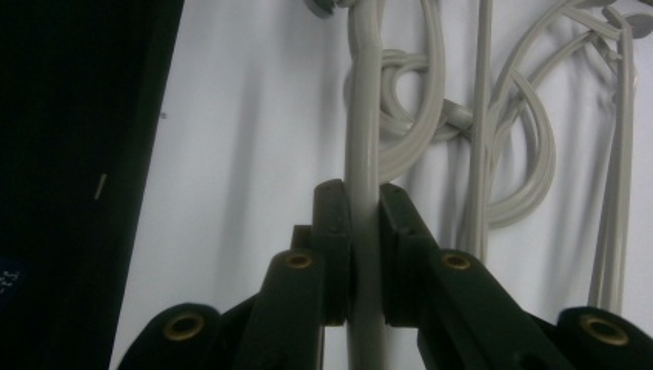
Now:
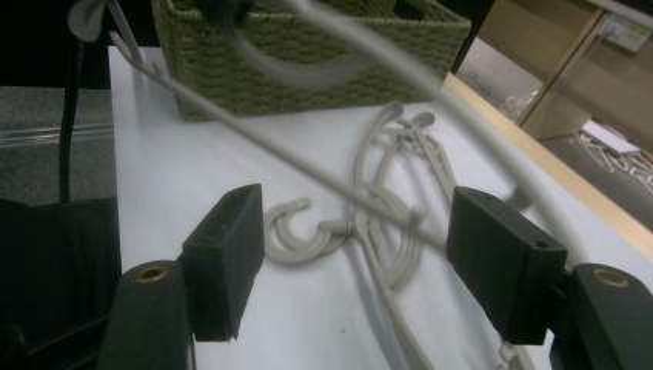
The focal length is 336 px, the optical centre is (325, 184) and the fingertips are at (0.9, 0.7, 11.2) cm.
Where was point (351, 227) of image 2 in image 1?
[471, 124]
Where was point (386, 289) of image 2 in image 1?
[481, 222]
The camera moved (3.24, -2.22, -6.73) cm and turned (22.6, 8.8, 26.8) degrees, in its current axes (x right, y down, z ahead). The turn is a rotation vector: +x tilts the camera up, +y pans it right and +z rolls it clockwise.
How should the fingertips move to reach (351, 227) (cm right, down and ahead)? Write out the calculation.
Match in image 1: (471, 124)
Lens distortion: small
Corrected for the turn = (471, 124) rotated by (-22.6, -8.8, -26.8) degrees = (402, 209)
Parallax in x = 402 − 351 = 51 px
Pixels from centre = 402 − 325 = 77 px
Depth = (focal length × move right − pixels from centre × move ahead) ÷ parallax = (336 × 3.24 − 77 × (-6.73)) ÷ 51 = (1088.64 − (-518.21)) ÷ 51 = 1606.85 ÷ 51 = 31.5 cm
Right of the camera = (x − centre x) × depth ÷ focal length = (351 − 325) × 31.5 ÷ 336 = 2.4 cm
Down from the camera = (y − centre y) × depth ÷ focal length = (227 − 184) × 31.5 ÷ 336 = 4.0 cm
From the fingertips = (right, down, depth) − fingertips = (2.4, 4.0, 31.5) − (0.9, 0.7, 11.2) = (1.5, 3.3, 20.3) cm
Would closing now pinch that exact spot? no
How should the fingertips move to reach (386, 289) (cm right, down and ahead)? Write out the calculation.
Match in image 1: (481, 222)
Lens distortion: small
Corrected for the turn = (481, 222) rotated by (-22.6, -8.8, -26.8) degrees = (464, 289)
Parallax in x = 464 − 386 = 78 px
Pixels from centre = 464 − 325 = 139 px
Depth = (focal length × move right − pixels from centre × move ahead) ÷ parallax = (336 × 3.24 − 139 × (-6.73)) ÷ 78 = (1088.64 − (-935.47)) ÷ 78 = 2024.11 ÷ 78 = 26.0 cm
Right of the camera = (x − centre x) × depth ÷ focal length = (386 − 325) × 26.0 ÷ 336 = 4.7 cm
Down from the camera = (y − centre y) × depth ÷ focal length = (289 − 184) × 26.0 ÷ 336 = 8.1 cm
From the fingertips = (right, down, depth) − fingertips = (4.7, 8.1, 26.0) − (0.9, 0.7, 11.2) = (3.8, 7.4, 14.8) cm
Would closing now pinch that exact spot? no
